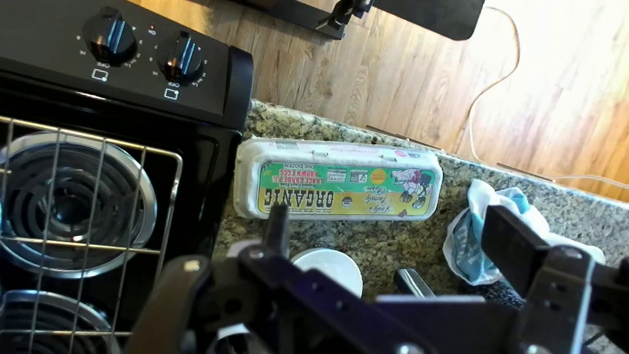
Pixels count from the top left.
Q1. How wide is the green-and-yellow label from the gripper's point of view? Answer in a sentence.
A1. I'd estimate 66 millimeters.

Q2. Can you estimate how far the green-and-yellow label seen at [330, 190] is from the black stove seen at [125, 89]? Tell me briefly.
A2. Close to 268 millimeters.

